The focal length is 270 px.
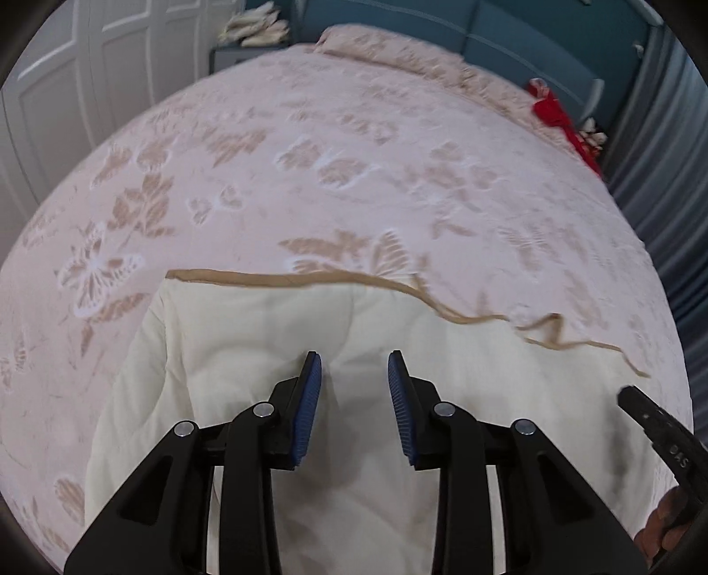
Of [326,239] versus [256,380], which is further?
[326,239]

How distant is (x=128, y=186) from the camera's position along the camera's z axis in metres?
0.241

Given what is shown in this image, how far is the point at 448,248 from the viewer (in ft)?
0.961

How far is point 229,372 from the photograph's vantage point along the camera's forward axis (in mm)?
124

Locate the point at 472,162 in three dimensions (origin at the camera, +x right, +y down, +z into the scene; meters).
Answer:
(0.230, -0.243, 0.452)

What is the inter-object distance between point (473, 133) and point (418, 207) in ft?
1.451

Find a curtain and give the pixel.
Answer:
(663, 176)

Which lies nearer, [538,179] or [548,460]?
[548,460]

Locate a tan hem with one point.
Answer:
(309,279)

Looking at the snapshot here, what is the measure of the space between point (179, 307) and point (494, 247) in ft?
1.115

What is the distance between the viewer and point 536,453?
5.1 centimetres

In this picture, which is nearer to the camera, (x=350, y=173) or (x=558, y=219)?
(x=350, y=173)

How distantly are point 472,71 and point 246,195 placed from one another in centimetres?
126.0

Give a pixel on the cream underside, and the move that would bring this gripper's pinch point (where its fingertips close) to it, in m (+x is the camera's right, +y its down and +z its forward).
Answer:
[248,336], offset (-0.055, -0.009, 0.004)

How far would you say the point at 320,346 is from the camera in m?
0.141

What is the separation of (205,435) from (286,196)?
10.37 inches

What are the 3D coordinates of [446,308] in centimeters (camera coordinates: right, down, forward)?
(8.8, 2.0, 24.7)

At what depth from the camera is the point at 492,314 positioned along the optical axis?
25.5cm

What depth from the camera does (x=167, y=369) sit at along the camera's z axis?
0.422 ft

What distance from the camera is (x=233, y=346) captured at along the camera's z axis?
131 mm
